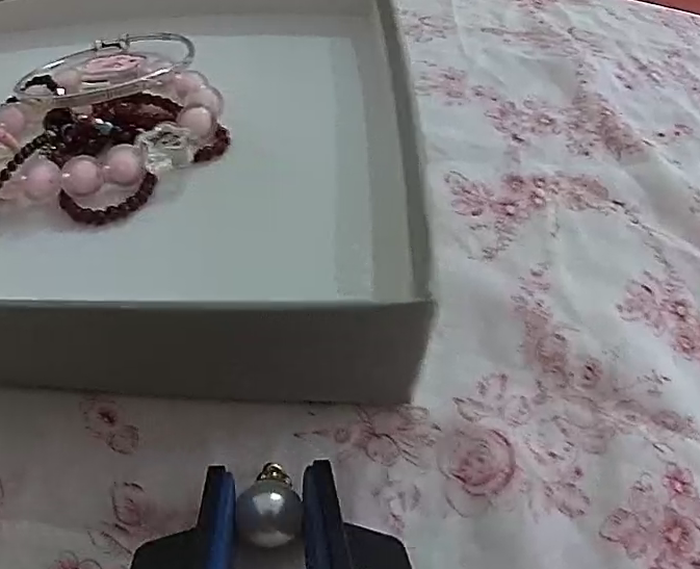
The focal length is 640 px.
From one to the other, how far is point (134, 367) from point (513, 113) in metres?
0.17

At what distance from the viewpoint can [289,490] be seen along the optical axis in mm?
122

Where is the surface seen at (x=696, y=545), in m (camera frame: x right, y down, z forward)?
(0.079, 0.056, 0.120)

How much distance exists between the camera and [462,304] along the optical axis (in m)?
0.16

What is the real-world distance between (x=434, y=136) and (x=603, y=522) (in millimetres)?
137

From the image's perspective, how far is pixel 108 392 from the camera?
137 millimetres

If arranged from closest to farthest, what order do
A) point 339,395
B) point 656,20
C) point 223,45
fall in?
point 339,395
point 223,45
point 656,20

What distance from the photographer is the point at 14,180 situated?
17.2cm

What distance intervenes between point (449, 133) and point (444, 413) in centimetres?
11.0

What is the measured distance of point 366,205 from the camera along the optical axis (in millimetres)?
185

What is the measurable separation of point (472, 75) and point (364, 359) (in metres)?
0.16

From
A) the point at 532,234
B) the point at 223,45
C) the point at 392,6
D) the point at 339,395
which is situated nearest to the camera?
the point at 339,395

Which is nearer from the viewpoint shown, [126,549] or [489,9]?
[126,549]

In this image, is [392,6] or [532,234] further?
[392,6]

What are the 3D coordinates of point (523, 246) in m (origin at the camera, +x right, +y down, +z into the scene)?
(0.050, -0.011, 0.180)

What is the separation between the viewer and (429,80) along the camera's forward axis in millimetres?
241

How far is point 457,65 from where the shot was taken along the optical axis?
0.25 meters

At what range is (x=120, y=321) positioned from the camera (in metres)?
0.12

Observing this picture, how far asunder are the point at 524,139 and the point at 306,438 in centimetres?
13.7

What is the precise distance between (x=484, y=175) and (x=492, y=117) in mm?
37

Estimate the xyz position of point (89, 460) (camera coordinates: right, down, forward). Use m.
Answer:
(-0.056, 0.038, 0.128)

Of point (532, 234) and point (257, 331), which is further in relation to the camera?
point (532, 234)

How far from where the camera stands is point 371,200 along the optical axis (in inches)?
7.33
